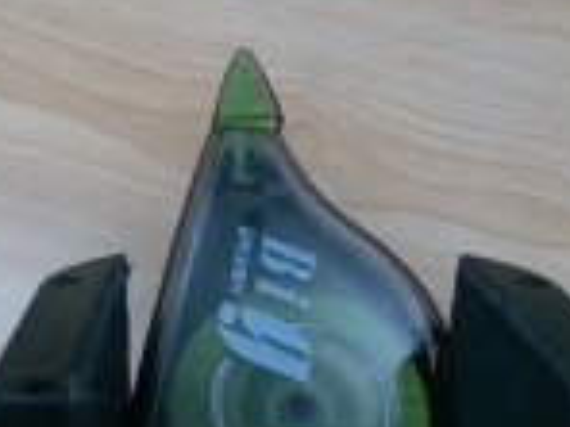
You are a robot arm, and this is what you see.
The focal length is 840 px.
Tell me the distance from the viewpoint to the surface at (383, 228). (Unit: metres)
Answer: About 0.153m from the camera.
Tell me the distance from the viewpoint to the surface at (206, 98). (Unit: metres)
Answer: About 0.168m from the camera.
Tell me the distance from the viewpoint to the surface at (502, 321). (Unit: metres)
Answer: About 0.088m from the camera.
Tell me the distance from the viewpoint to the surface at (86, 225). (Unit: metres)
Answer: About 0.148m from the camera.
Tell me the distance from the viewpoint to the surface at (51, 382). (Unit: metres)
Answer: About 0.070m from the camera.
